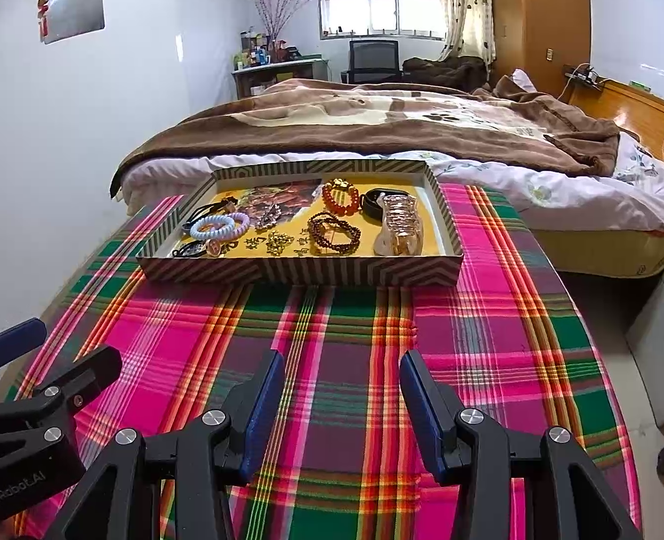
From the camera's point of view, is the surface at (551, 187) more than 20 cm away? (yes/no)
Yes.
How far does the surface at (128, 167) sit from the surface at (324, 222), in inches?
~31.1 in
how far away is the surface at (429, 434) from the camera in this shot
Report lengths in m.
Maybe 0.073 m.
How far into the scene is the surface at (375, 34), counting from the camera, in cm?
216.3 cm or so.
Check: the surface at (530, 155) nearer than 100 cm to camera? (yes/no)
Yes.
